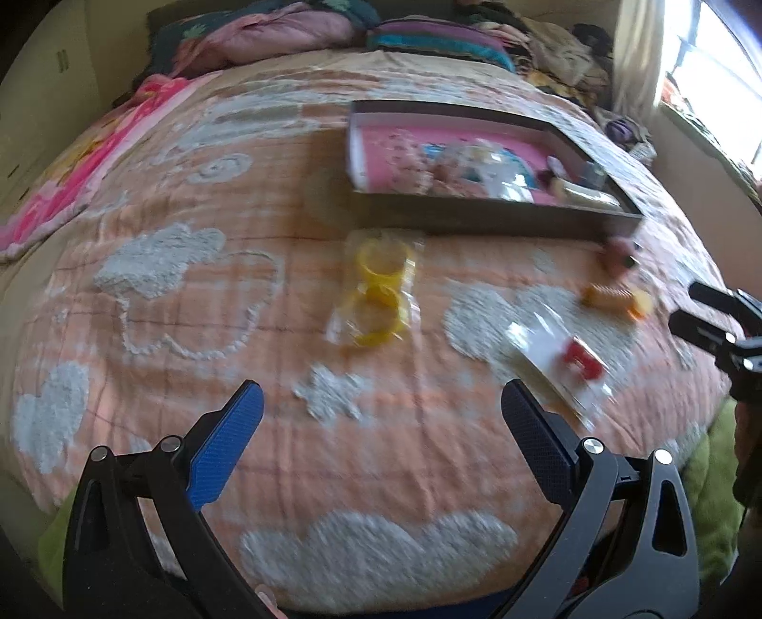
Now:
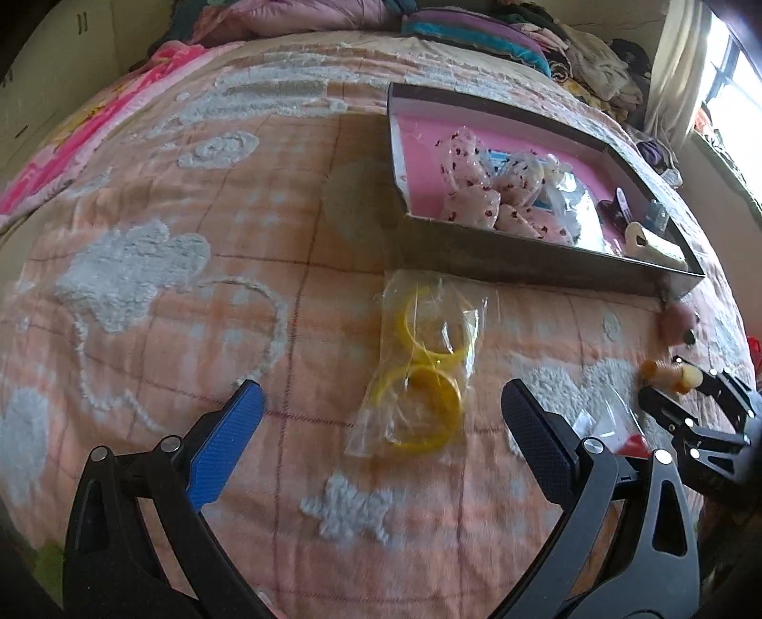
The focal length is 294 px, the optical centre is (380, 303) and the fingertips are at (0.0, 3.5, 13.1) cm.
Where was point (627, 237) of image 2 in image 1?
[552, 191]
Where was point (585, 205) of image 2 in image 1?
[514, 173]
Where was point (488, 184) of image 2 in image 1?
[423, 168]
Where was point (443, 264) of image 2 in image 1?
[386, 223]
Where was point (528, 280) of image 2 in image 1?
[459, 231]
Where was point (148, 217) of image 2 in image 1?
[170, 222]
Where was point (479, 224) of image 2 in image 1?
[410, 192]
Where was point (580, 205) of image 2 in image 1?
[509, 174]
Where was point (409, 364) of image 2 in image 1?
[364, 284]
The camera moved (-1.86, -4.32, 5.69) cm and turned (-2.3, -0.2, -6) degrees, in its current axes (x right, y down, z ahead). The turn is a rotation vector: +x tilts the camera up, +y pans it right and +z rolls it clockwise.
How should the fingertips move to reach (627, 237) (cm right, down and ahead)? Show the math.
Match in image 1: (552, 191)
Lens distortion: too large to triangulate
Depth by eye: about 17.9 cm
Right of the camera: about 21.1 cm
Down from the camera: about -5.6 cm
Offset = (right, down, depth) - fingertips = (21.1, -5.6, 17.9) - (0.0, 3.5, 13.1) = (21.1, -9.1, 4.8) cm
Between the fingers? no
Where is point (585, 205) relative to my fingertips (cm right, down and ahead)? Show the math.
Match in image 1: (514, 173)
Lens distortion: too large to triangulate
Depth by eye: about 17.1 cm
Right of the camera: about 15.3 cm
Down from the camera: about -7.3 cm
Offset = (right, down, depth) - fingertips = (15.3, -7.3, 17.1) - (0.0, 3.5, 13.1) = (15.3, -10.8, 4.0) cm
Between the fingers? no
